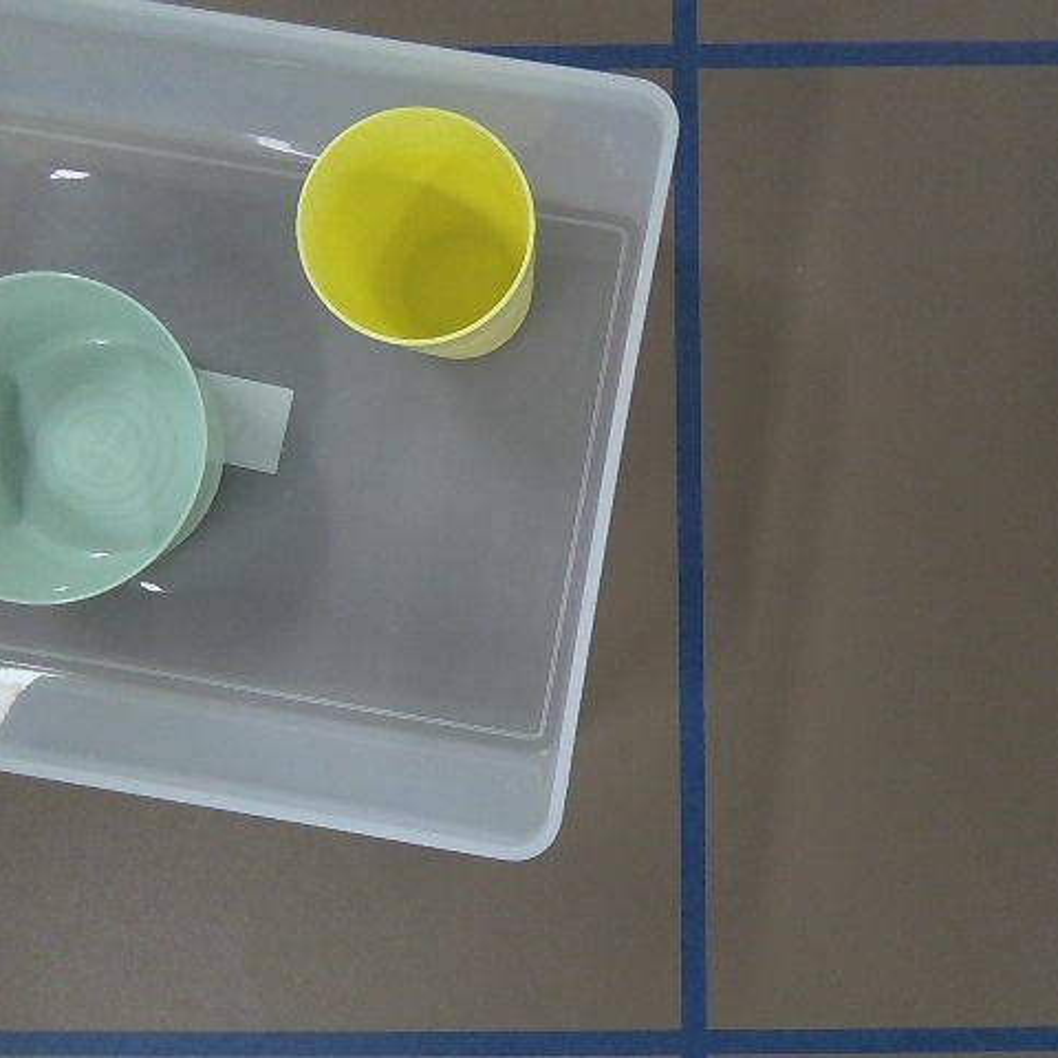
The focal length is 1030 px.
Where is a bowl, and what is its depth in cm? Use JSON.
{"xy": [62, 441], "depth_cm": 41.2}
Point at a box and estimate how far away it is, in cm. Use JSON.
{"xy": [369, 761], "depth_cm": 37.9}
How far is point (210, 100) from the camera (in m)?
0.37
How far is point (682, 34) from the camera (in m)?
0.41
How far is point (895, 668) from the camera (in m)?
0.41
